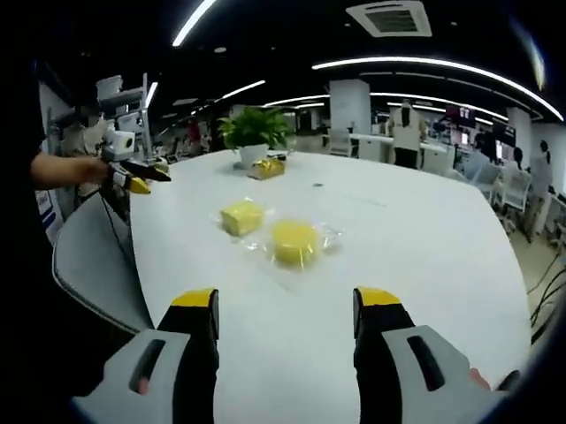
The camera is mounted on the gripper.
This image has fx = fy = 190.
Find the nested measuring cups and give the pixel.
I can't spot any nested measuring cups.

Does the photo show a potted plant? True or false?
true

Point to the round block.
(294, 242)

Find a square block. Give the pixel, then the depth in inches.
(241, 216), 14.9 in

